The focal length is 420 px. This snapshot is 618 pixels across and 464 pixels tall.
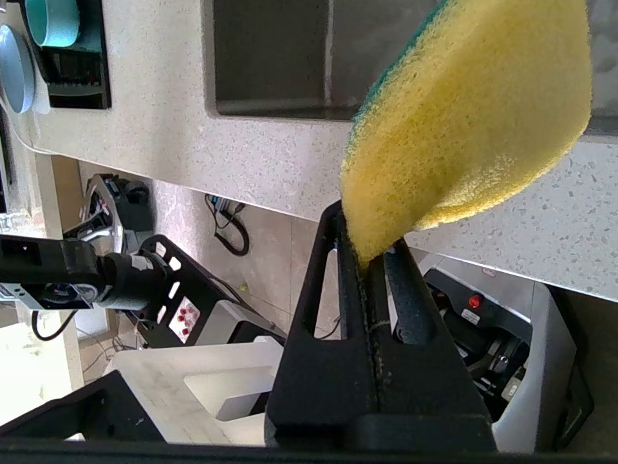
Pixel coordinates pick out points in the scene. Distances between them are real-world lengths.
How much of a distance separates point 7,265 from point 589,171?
0.572 metres

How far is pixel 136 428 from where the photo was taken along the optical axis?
0.294 m

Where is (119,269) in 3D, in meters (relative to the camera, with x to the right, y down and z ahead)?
(-0.272, 0.054, 0.597)

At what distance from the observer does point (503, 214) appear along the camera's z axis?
0.292 meters

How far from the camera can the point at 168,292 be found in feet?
2.128

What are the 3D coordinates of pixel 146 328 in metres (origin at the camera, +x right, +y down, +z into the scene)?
(-0.262, 0.156, 0.668)

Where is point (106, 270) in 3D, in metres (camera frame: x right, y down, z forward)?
(-0.286, 0.054, 0.586)

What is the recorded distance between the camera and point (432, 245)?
0.333 metres

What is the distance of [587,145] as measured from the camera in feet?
0.825

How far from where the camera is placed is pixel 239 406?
1.459ft

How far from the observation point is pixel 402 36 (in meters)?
0.564

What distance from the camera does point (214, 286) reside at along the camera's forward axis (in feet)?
2.013

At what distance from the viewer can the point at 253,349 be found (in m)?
0.486
